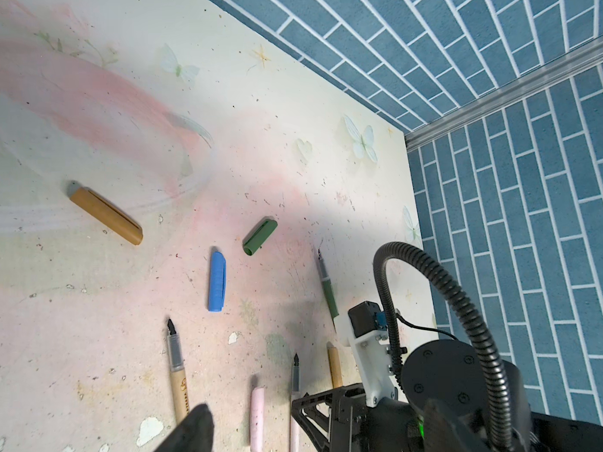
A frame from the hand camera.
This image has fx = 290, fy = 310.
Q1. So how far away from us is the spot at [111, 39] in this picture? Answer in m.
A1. 0.305 m

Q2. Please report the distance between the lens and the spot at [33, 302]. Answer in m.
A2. 0.217 m

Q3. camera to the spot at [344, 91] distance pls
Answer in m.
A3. 0.608 m

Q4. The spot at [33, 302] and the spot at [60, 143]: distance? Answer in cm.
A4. 12.1 cm

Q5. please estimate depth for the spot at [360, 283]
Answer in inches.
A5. 19.3 in

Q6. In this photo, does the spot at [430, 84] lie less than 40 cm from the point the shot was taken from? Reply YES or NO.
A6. NO

